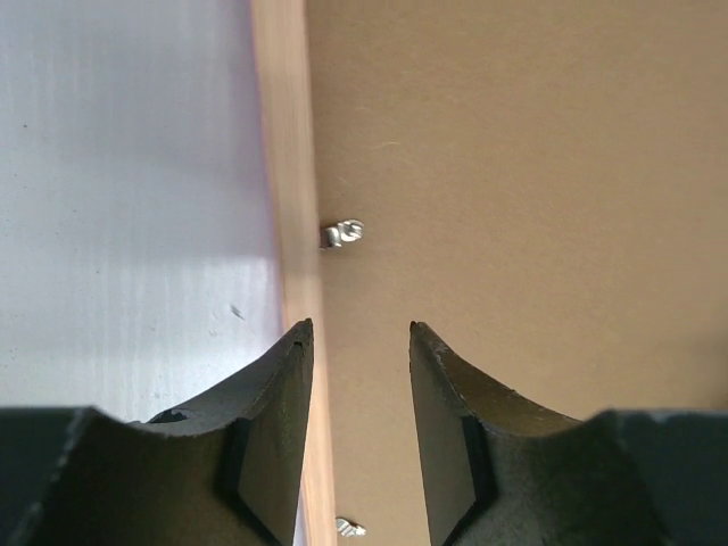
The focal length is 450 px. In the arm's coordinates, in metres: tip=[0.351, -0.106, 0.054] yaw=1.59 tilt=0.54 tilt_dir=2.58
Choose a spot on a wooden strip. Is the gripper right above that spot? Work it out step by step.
Wooden strip: at (279, 19)
Spot straight below the gripper: (331, 285)
Error right in the picture ≈ -0.014 m
Error up in the picture ≈ 0.093 m
Picture right, in the arm's axes = (cos(yaw), sin(yaw)) = (cos(1.59), sin(1.59)) = (-0.019, 1.000)
Picture up, in the arm's axes = (-sin(yaw), cos(yaw)) = (-1.000, -0.019)
Move = error right · picture right + error up · picture up = -0.014 · (-0.019, 1.000) + 0.093 · (-1.000, -0.019) = (-0.093, -0.016) m
Goal = tip + move = (0.351, -0.106) + (-0.093, -0.016) = (0.258, -0.122) m
Distance to move = √((-0.093)² + (-0.016)²) = 0.094 m
Lined up (within 0.02 m)? 0.094 ≥ 0.02, so no
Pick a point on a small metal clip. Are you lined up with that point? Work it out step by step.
Small metal clip: at (349, 230)
Spot straight below the gripper: (331, 285)
Error right in the picture ≈ 0.007 m
Error up in the picture ≈ 0.023 m
Picture right, in the arm's axes = (cos(yaw), sin(yaw)) = (cos(1.59), sin(1.59)) = (-0.019, 1.000)
Picture up, in the arm's axes = (-sin(yaw), cos(yaw)) = (-1.000, -0.019)
Move = error right · picture right + error up · picture up = 0.007 · (-0.019, 1.000) + 0.023 · (-1.000, -0.019) = (-0.023, 0.007) m
Goal = tip + move = (0.351, -0.106) + (-0.023, 0.007) = (0.328, -0.099) m
Distance to move = √((-0.023)² + 0.007²) = 0.024 m
Lined up (within 0.02 m)? 0.024 ≥ 0.02, so no
